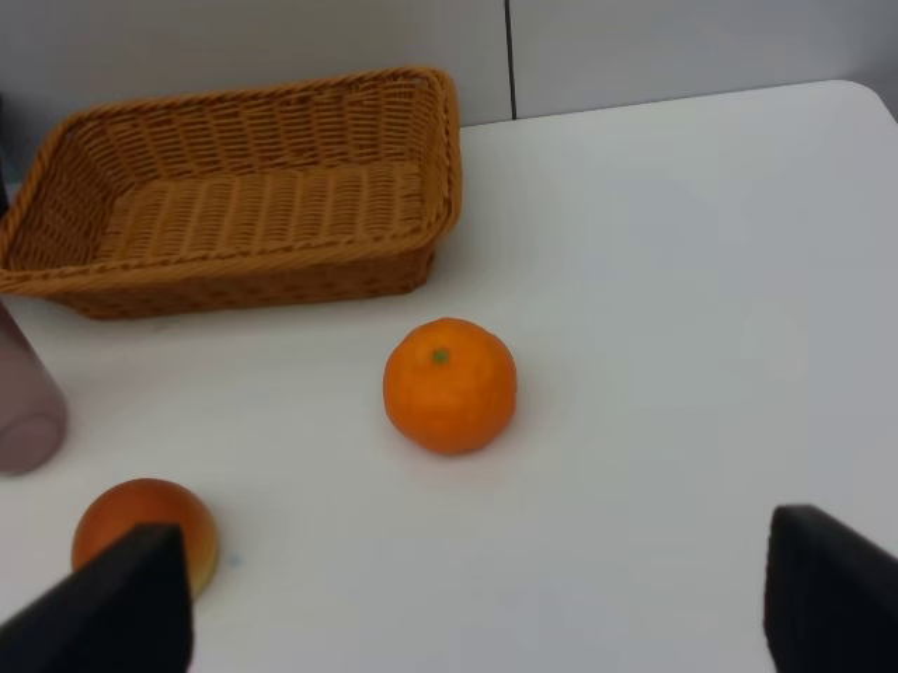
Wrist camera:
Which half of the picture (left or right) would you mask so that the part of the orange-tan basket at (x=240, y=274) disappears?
Left

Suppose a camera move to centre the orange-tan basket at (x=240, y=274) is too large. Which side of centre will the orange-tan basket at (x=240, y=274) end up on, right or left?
Right

